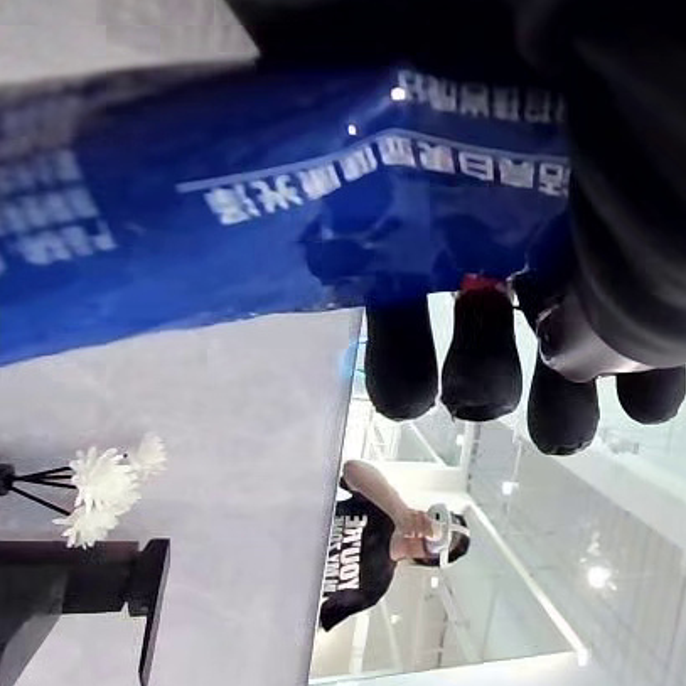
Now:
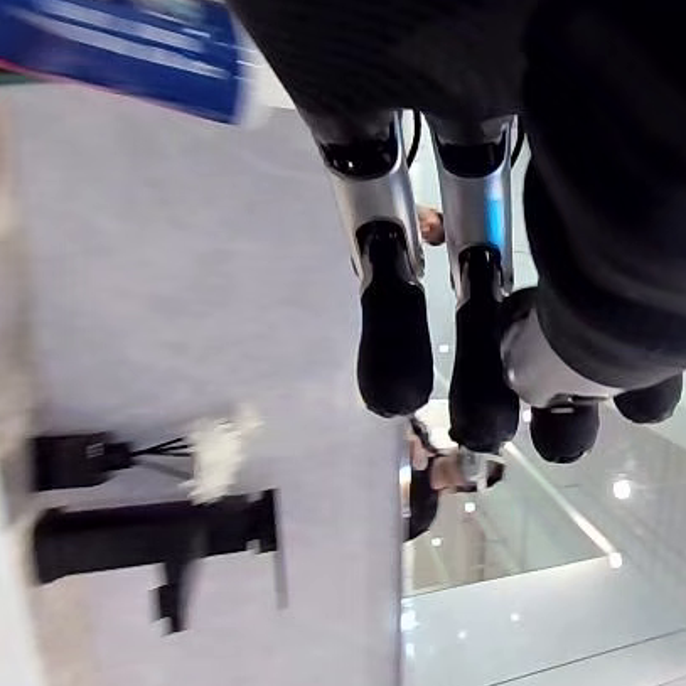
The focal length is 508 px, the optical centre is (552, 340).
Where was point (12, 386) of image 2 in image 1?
out of view
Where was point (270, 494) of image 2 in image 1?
[161, 545]
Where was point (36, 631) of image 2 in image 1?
out of view
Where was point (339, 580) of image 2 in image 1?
[235, 658]
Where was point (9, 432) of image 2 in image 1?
out of view
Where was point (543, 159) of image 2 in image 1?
on the gripper
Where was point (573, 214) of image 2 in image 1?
on the gripper
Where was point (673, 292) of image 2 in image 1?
on the gripper
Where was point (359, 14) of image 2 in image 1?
on the gripper
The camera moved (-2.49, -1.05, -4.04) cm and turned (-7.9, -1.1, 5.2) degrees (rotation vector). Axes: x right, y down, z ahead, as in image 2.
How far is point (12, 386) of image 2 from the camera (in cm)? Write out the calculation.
In image 1: out of view, so can't triangulate
Depth ~ 38.0 cm
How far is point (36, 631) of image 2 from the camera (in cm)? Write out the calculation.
In image 1: out of view, so can't triangulate
Depth ~ 38.4 cm
